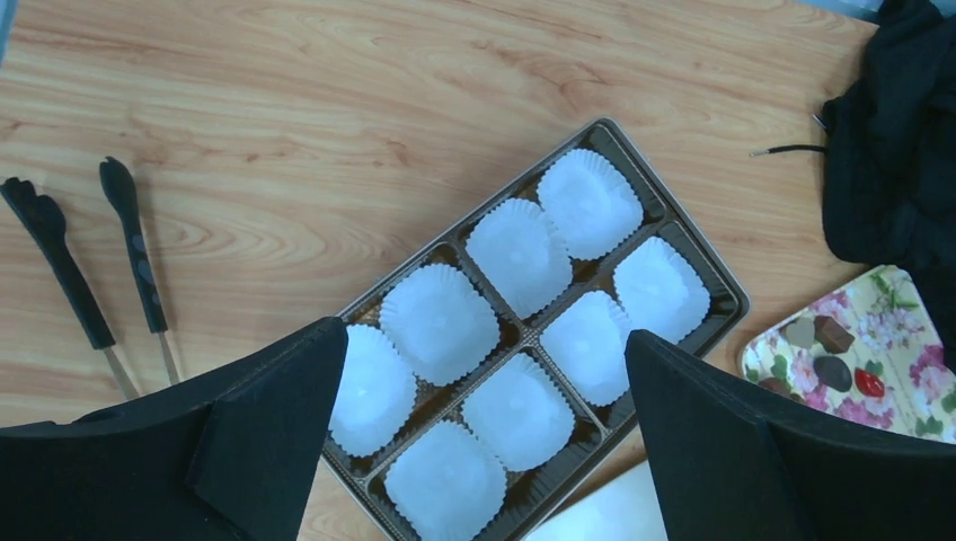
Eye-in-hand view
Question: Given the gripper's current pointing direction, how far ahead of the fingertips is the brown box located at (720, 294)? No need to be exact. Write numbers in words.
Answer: seventeen centimetres

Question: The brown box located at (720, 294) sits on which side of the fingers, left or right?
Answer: right

